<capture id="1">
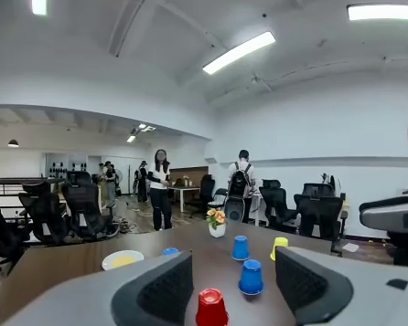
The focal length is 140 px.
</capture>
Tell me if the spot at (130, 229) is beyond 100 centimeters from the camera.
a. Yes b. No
a
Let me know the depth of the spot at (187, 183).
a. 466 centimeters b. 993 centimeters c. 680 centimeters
a
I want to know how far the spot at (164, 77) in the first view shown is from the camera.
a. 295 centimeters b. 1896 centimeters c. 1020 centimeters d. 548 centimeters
a
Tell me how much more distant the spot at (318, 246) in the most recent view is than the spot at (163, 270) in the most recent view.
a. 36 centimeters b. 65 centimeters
a
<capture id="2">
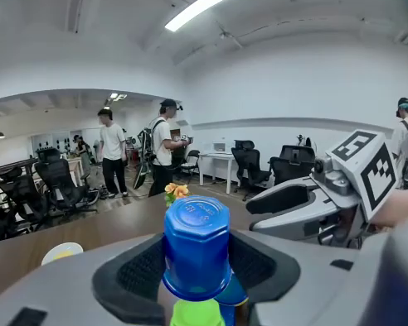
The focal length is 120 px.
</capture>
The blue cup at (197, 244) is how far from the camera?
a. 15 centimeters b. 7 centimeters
b
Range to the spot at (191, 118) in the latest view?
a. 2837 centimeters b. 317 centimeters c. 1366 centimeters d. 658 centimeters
b
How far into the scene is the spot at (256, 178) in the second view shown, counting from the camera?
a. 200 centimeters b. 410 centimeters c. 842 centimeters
a
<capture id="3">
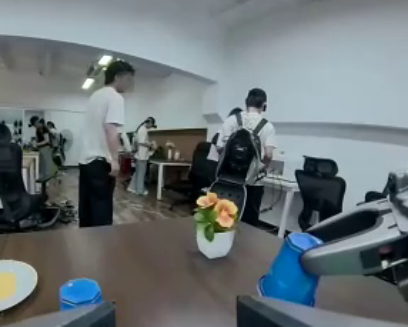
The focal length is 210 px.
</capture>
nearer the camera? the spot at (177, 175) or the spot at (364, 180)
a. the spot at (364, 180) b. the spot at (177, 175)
a
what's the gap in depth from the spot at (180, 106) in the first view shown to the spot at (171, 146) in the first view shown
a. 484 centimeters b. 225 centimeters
b
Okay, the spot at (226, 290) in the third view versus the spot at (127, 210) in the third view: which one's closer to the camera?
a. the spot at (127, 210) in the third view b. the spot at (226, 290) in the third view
b
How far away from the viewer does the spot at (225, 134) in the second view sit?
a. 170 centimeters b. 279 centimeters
b
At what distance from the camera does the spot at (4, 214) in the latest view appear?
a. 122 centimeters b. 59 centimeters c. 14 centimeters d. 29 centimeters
a
